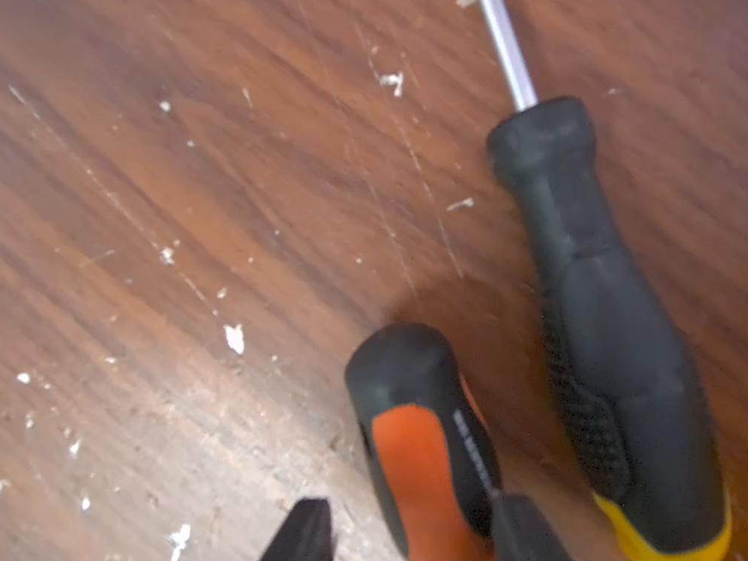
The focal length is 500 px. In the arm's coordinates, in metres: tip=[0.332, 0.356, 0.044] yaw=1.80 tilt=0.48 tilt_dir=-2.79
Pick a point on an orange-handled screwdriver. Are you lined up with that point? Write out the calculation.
Orange-handled screwdriver: at (426, 468)
Where the gripper would land: (392, 528)
Gap right in the image ≈ 0.006 m
Gap up in the image ≈ 0.011 m
Image right, in the arm's axes = (cos(yaw), sin(yaw)) = (cos(1.80), sin(1.80)) = (-0.227, 0.974)
Image up, in the arm's axes = (-sin(yaw), cos(yaw)) = (-0.974, -0.227)
Move = gap right * image right + gap up * image up = 0.006 * (-0.227, 0.974) + 0.011 * (-0.974, -0.227) = (-0.012, 0.003) m
New position = tip + move = (0.332, 0.356) + (-0.012, 0.003) = (0.320, 0.359) m
Distance to move = sqrt((-0.012)^2 + 0.003^2) = 0.012 m
Lined up (within 0.02 m)? 0.012 < 0.02, so yes
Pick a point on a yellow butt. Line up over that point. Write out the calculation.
Yellow butt: at (680, 560)
Where the gripper would land: (392, 528)
Gap right in the image ≈ 0.052 m
Gap up in the image ≈ -0.004 m
Image right, in the arm's axes = (cos(yaw), sin(yaw)) = (cos(1.80), sin(1.80)) = (-0.227, 0.974)
Image up, in the arm's axes = (-sin(yaw), cos(yaw)) = (-0.974, -0.227)
Move = gap right * image right + gap up * image up = 0.052 * (-0.227, 0.974) + (-0.004) * (-0.974, -0.227) = (-0.008, 0.052) m
New position = tip + move = (0.332, 0.356) + (-0.008, 0.052) = (0.324, 0.408) m
Distance to move = sqrt((-0.008)^2 + 0.052^2) = 0.053 m
Already lined up (within 0.02 m)? 0.053 >= 0.02, so no
